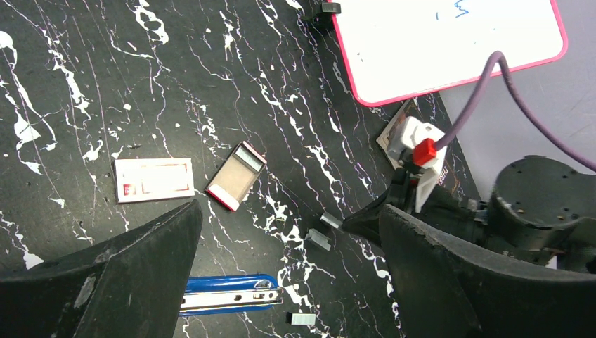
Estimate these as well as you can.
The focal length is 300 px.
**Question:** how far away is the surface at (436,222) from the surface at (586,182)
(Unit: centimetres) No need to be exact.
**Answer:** About 12 centimetres.

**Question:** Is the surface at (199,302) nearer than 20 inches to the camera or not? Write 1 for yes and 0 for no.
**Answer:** 1

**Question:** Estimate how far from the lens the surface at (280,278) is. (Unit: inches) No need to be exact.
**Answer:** I'd estimate 14 inches.

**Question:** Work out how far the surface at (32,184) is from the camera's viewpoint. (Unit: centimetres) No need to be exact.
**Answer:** The camera is 24 centimetres from the surface at (32,184).

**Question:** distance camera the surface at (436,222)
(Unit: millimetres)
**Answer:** About 299 millimetres.

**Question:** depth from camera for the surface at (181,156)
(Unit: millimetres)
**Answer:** Roughly 313 millimetres.

